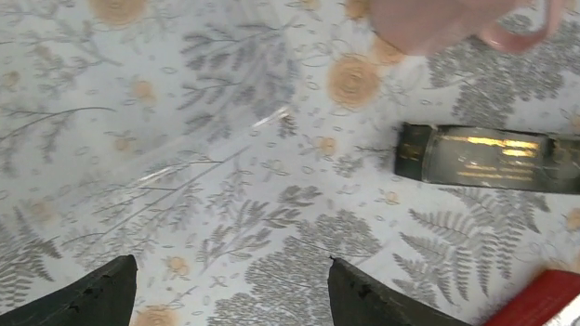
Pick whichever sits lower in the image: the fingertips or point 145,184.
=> the fingertips
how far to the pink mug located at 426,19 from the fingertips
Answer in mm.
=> ~217 mm
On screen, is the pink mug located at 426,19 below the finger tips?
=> no
